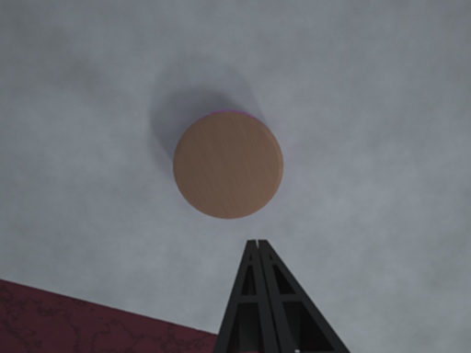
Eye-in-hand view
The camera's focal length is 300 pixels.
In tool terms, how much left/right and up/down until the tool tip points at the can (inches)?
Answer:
0.6 left; 0.7 up
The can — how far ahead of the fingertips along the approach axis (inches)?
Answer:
3.6
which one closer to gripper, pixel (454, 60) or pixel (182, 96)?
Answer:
pixel (182, 96)
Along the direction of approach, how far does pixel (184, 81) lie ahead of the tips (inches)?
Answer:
5.0
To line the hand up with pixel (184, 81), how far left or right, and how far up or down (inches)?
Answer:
1.9 left; 3.1 up
